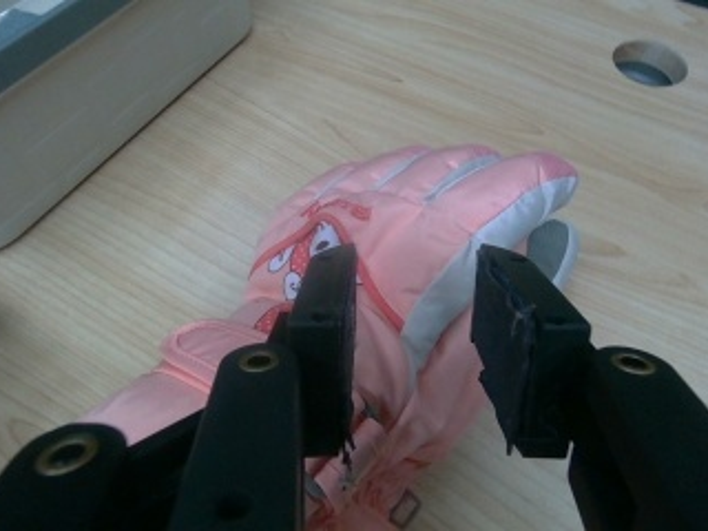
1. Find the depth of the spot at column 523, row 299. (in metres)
Looks like 0.08 metres.
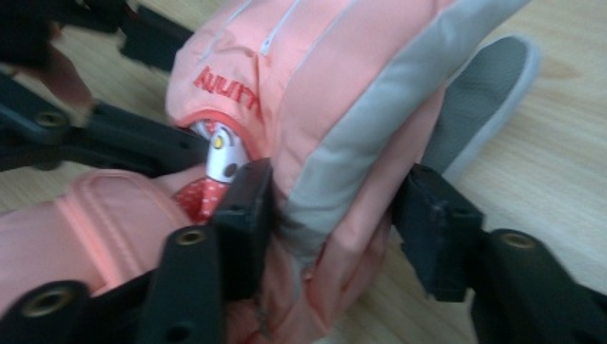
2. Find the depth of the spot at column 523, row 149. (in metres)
Looks like 0.13 metres.
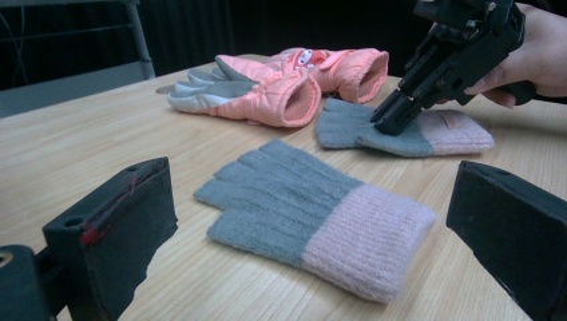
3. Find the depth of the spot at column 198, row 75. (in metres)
Looks like 0.41 metres.
